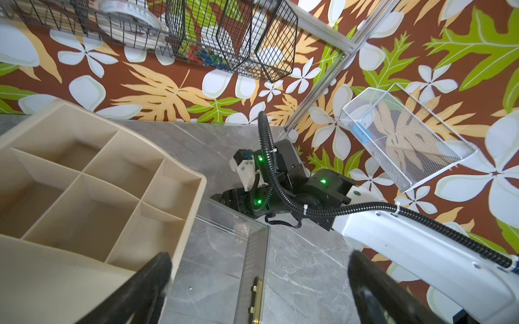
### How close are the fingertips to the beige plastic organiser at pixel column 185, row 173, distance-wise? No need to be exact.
16 centimetres.

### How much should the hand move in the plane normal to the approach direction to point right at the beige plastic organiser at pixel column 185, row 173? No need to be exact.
Left 9 centimetres, down 3 centimetres.

